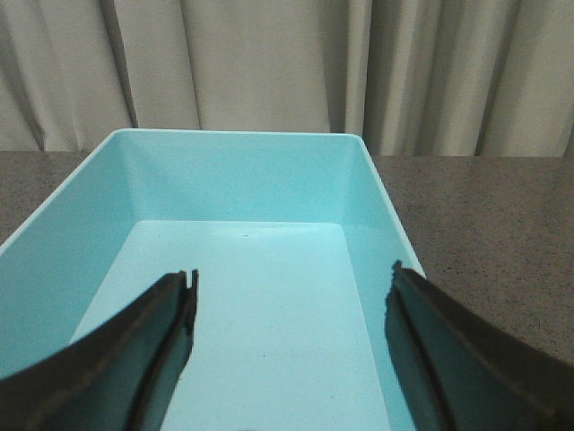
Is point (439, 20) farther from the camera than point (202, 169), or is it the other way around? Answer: point (439, 20)
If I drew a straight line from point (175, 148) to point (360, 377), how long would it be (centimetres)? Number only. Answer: 27.1
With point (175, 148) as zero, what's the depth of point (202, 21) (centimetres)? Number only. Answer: 11.5
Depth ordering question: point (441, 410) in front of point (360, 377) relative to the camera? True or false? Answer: true
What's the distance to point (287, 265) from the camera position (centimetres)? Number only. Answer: 41.3
